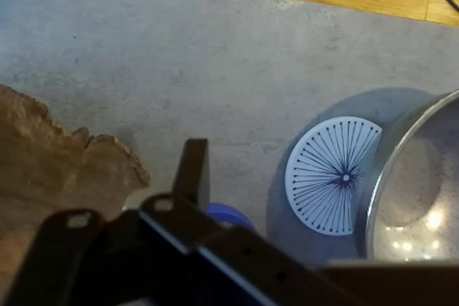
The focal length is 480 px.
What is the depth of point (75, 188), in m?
0.344
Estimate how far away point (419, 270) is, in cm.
9.5
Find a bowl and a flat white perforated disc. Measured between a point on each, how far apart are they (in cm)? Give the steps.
Bowl: pixel (455, 160), depth: about 43.7 cm
Flat white perforated disc: pixel (330, 175), depth: about 40.6 cm
Difference in the image plane: about 11.9 cm
Depth difference = 43.7 - 40.6 = 3.1 cm
Straight-line distance = sqrt(difference in the image plane^2 + depth difference^2) = sqrt(11.9^2 + 3.1^2) = 12.3 cm
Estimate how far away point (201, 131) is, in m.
0.382
